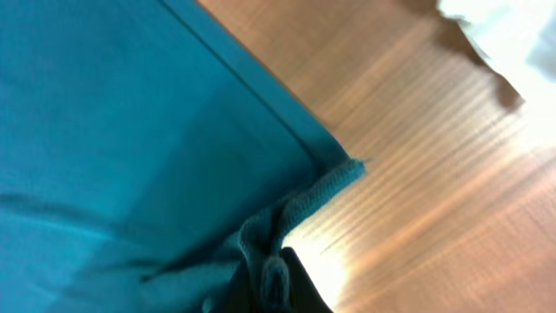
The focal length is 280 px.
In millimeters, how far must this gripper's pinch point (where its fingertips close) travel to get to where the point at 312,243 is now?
161

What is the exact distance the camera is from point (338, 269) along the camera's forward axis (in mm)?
250

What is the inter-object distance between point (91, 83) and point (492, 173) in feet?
1.069

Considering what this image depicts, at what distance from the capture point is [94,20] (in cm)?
22.1

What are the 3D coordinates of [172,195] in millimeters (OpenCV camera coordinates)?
(-94, 36, 257)

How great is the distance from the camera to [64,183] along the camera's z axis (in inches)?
10.80

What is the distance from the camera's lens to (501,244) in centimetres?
21.9

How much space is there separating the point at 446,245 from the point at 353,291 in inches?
3.51

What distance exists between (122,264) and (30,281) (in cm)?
12.8

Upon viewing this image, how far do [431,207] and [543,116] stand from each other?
9.4 cm

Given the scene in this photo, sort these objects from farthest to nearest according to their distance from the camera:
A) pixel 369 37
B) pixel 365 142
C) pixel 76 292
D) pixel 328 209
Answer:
pixel 76 292 > pixel 328 209 > pixel 365 142 > pixel 369 37

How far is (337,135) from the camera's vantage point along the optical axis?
21.6 cm

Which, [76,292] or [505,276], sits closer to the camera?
[505,276]

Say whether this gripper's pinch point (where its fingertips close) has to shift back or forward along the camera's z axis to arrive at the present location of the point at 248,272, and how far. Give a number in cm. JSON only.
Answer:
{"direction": "back", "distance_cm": 2.3}

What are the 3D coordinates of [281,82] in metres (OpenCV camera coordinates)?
(0.005, -0.055, 0.211)

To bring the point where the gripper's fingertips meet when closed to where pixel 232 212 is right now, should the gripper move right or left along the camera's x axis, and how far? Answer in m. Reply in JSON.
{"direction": "left", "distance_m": 0.038}

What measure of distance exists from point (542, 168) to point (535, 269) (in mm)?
85

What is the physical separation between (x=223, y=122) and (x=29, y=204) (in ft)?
0.771

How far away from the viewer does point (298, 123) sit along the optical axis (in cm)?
21.8

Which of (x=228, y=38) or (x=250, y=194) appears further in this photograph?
(x=250, y=194)

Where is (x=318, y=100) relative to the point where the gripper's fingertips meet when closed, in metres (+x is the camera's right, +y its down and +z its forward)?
(0.032, -0.076, 0.116)

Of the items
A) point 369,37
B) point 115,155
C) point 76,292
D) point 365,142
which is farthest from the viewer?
point 76,292

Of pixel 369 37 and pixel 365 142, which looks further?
pixel 365 142

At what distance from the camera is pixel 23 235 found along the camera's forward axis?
0.302m

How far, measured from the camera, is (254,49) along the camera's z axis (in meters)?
0.208

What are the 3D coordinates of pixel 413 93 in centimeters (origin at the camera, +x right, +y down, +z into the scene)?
(9.8, -4.4, 19.8)

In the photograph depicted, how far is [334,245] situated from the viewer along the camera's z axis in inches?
9.61
